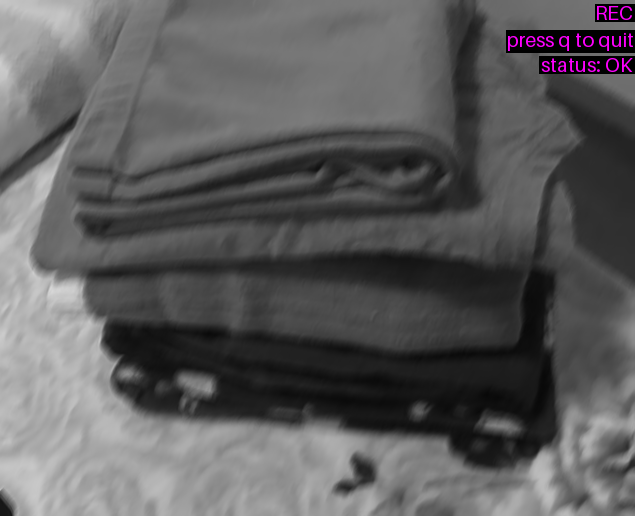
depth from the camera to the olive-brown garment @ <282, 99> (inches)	11.3
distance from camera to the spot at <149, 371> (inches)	16.8
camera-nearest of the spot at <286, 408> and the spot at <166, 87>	spot at <166, 87>
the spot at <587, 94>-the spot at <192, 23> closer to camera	spot at <192, 23>
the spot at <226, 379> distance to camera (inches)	16.1
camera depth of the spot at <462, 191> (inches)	10.9
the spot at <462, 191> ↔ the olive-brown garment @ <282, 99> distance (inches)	3.5
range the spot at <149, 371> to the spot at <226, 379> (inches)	2.3
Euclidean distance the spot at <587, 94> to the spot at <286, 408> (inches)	47.8
